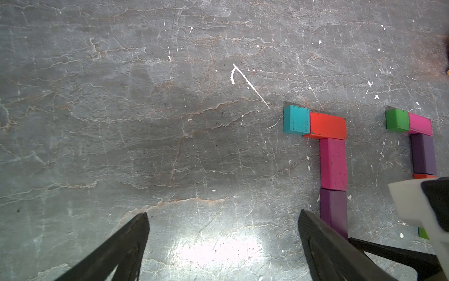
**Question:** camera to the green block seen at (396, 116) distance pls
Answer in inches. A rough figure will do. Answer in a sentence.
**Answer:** The camera is 10 inches from the green block seen at (396, 116).

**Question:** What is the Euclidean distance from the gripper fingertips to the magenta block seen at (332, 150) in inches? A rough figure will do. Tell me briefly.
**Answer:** My estimate: 7 inches.

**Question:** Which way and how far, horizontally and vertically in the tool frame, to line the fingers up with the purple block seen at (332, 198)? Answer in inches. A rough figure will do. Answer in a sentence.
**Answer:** In the end effector's frame, pointing the fingers straight at the purple block seen at (332, 198) calls for a shift of 5 inches to the right and 3 inches down.

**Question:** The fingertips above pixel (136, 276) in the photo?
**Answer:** Yes.

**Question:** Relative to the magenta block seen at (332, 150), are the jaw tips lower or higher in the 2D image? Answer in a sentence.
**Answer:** In the 2D image, the jaw tips appear lower than the magenta block seen at (332, 150).

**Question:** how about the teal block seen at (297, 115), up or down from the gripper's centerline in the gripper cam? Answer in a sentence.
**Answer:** Move up in the image.

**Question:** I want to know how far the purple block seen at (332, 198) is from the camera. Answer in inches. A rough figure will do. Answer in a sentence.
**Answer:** It's roughly 8 inches from the lens.

